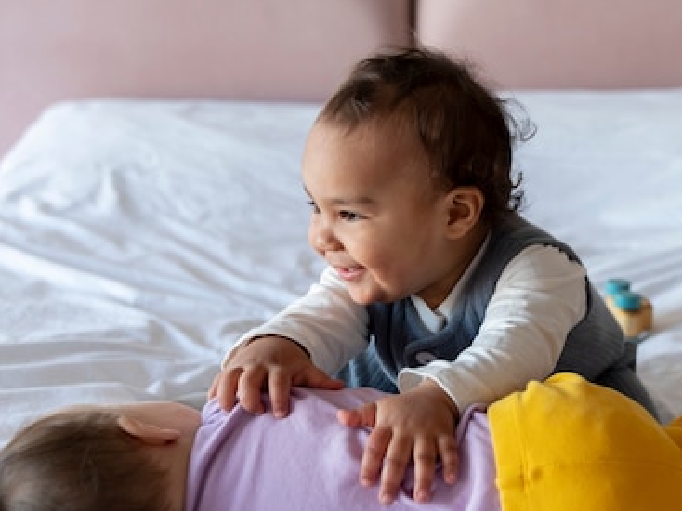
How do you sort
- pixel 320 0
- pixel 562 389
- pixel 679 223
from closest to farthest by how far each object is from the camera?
1. pixel 562 389
2. pixel 679 223
3. pixel 320 0

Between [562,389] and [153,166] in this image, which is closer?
[562,389]

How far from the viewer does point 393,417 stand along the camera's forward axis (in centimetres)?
95

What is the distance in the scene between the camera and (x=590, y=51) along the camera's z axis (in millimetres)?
2179

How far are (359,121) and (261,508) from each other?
1.14 ft

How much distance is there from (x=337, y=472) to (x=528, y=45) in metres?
1.42

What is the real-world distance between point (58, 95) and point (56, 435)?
1.45 meters

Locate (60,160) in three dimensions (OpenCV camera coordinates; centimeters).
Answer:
(-46, -16, 199)

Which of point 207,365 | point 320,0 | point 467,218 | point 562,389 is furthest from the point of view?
point 320,0

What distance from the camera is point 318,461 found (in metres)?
0.95

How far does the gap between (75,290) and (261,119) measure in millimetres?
532

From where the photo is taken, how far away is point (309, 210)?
1902 mm

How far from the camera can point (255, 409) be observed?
1.00 meters

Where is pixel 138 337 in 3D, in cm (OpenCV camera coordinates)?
(-25, 10, 150)

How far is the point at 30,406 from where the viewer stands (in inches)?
49.6

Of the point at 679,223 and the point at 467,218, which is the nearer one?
the point at 467,218

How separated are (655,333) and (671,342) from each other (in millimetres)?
56

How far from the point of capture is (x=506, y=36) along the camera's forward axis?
7.20ft

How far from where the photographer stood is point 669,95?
205cm

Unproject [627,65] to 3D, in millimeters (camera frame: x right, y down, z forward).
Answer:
(529, -350, 2176)

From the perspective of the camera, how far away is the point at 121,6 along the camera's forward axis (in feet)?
7.44

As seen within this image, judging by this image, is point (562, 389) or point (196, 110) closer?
point (562, 389)

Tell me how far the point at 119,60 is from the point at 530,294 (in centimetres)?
139
